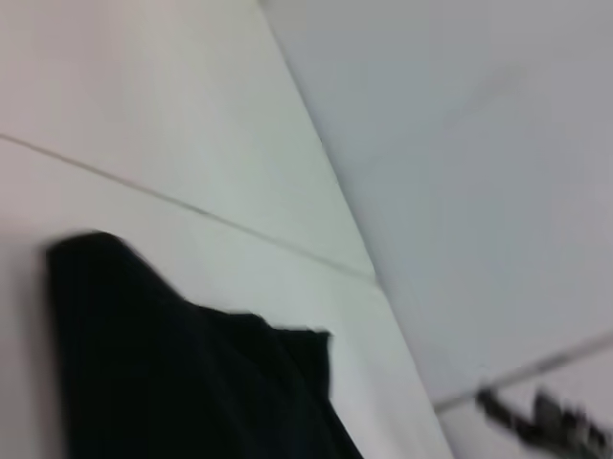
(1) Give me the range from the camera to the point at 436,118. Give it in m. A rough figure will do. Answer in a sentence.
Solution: The depth of the point at 436,118 is 0.92 meters.
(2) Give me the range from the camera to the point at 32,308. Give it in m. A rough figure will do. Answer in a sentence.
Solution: The depth of the point at 32,308 is 0.31 meters.
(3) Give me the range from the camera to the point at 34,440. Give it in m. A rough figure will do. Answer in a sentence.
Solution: The depth of the point at 34,440 is 0.27 meters.
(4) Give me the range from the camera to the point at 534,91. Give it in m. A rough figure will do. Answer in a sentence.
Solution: The depth of the point at 534,91 is 0.85 meters.
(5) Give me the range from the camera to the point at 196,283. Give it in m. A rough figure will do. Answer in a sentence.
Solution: The depth of the point at 196,283 is 0.46 meters.
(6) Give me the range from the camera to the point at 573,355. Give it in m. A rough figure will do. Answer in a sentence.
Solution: The depth of the point at 573,355 is 0.79 meters.
